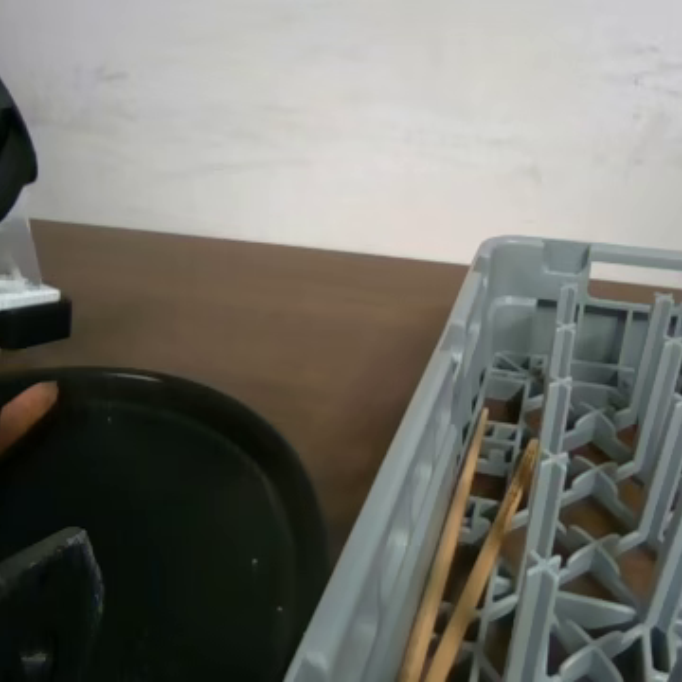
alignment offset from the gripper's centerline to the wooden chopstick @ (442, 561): 25 mm to the right and 135 mm down
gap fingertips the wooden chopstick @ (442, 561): 195 mm
